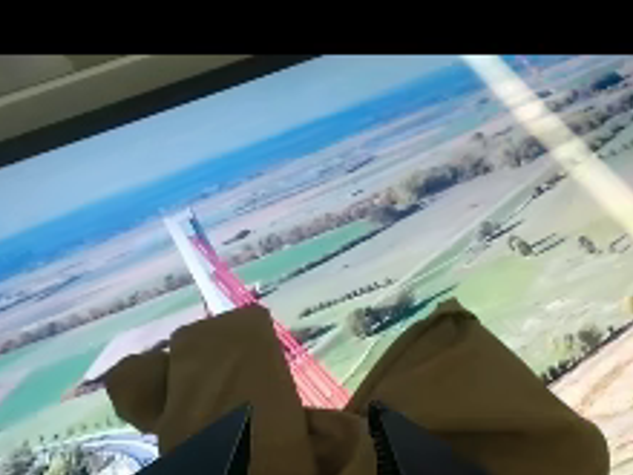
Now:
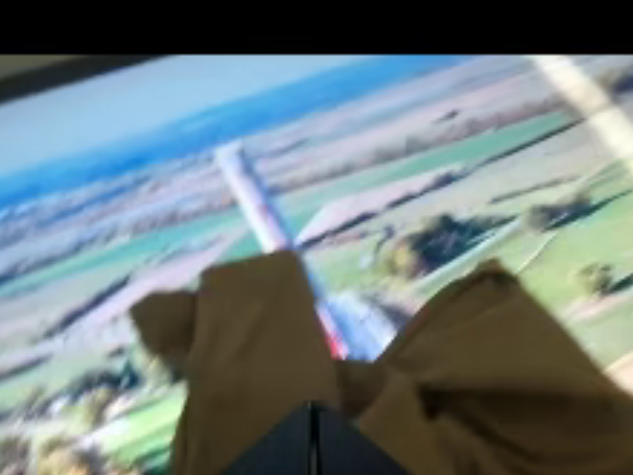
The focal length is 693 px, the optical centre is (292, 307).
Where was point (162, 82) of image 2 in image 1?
[127, 158]
